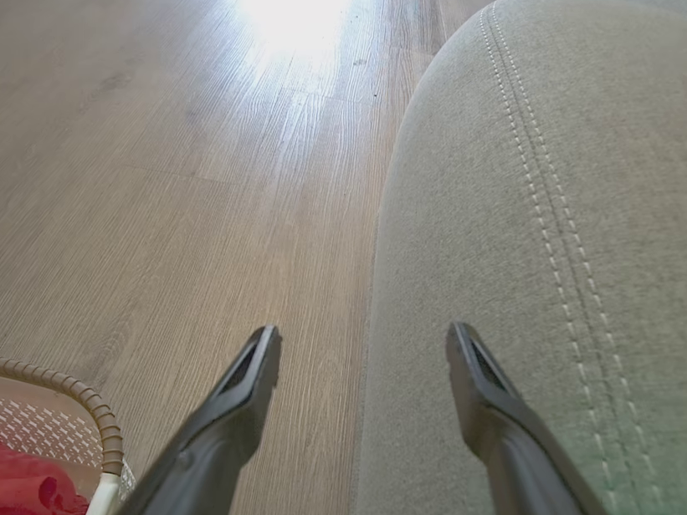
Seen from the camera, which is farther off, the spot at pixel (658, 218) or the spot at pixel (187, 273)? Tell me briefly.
Probably the spot at pixel (187, 273).
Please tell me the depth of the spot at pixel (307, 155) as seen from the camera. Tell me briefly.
693 mm, roughly.
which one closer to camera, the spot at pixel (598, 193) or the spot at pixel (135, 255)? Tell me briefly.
Looks like the spot at pixel (598, 193).
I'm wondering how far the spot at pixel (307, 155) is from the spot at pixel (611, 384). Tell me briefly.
Close to 632 mm.
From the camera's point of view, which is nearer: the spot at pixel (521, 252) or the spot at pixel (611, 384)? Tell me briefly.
Closer: the spot at pixel (611, 384)
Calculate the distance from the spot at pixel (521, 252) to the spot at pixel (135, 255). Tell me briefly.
About 484 mm apart.
